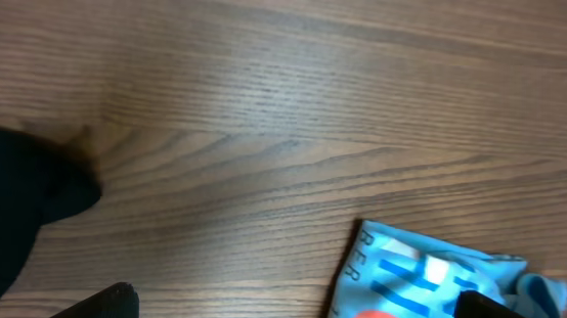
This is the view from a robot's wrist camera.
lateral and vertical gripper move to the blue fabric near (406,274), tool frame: 3.3 in right / 4.0 in down
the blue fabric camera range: 10.0 in
